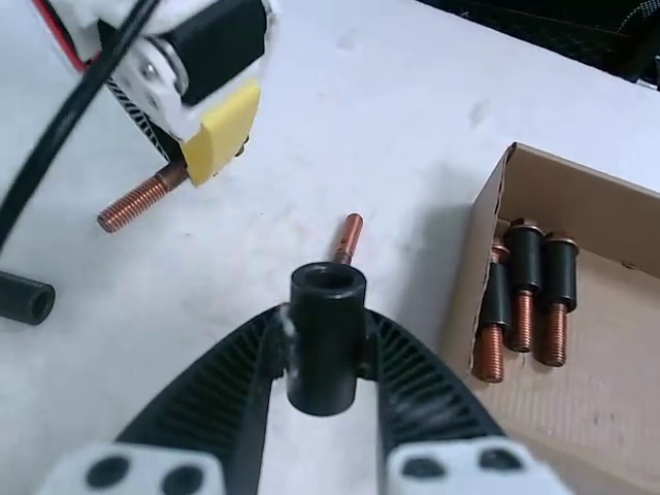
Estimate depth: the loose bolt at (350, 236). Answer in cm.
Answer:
Close to 24.1 cm.
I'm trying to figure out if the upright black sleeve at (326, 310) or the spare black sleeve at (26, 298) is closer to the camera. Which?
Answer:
The upright black sleeve, by the look of it.
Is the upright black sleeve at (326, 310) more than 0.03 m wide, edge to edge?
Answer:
no
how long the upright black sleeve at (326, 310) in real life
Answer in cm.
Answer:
About 4.0 cm.
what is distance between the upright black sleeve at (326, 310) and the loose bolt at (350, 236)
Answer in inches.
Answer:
I'd say 5.3 in.
